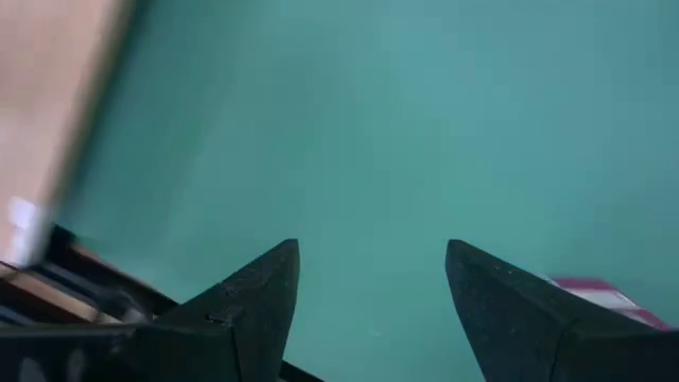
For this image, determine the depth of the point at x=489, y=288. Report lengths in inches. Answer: roughly 3.2 inches
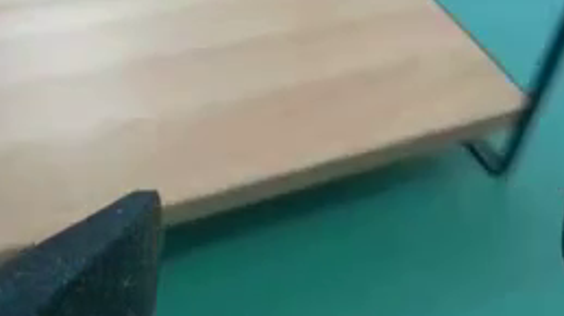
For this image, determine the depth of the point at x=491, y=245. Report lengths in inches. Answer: roughly 12.3 inches
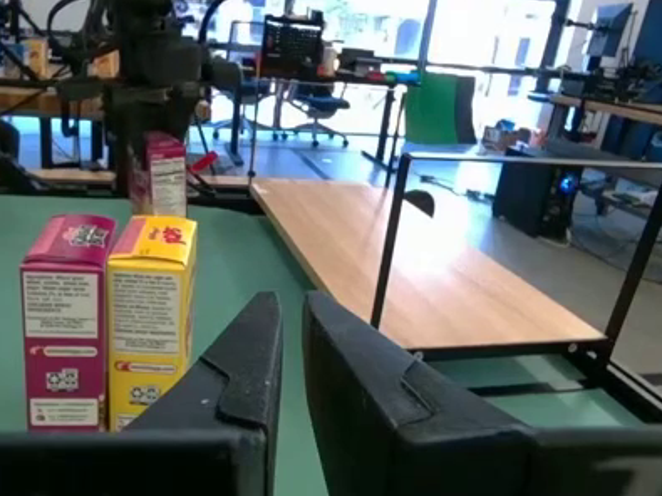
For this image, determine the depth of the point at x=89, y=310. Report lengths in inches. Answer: roughly 9.8 inches
